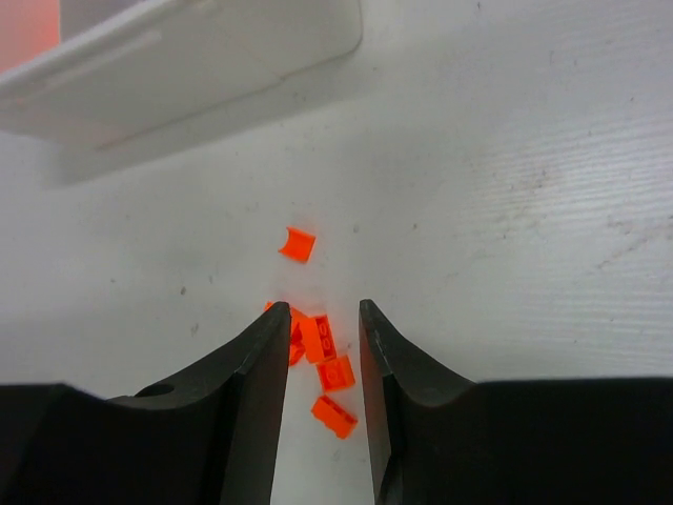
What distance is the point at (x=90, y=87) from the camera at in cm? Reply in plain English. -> 23cm from the camera.
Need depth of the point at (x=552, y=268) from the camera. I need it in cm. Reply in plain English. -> Around 19cm.
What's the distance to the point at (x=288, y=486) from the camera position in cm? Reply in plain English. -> Depth: 24cm.
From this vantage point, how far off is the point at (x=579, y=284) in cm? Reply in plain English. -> I'd estimate 18cm.
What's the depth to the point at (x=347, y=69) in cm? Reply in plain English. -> Depth: 24cm.
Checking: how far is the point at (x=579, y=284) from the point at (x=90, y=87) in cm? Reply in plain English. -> It's about 27cm.
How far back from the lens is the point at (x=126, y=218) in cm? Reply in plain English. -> Approximately 31cm.
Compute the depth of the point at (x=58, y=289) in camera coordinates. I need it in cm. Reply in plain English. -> Close to 33cm.
